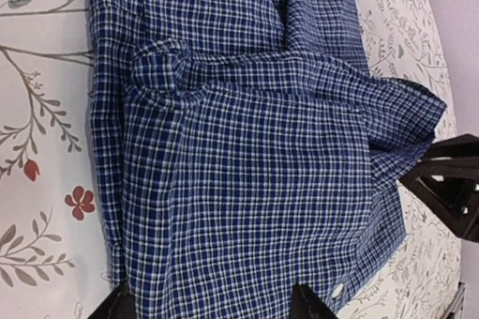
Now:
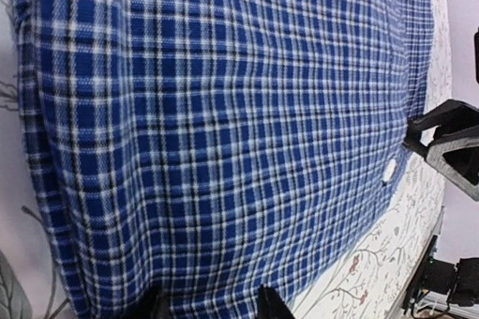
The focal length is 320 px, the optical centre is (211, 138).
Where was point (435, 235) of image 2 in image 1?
[452, 312]
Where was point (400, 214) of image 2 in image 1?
[387, 306]
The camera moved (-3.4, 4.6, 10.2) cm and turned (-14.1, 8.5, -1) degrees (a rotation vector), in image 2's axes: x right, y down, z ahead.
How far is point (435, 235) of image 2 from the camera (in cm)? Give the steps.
In image 1: (452, 312)
Lens distortion: too large to triangulate
Depth by eye ≈ 54.0 cm
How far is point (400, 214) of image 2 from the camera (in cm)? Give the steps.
In image 1: (387, 306)
Lens distortion: too large to triangulate
Depth by eye ≈ 29.0 cm
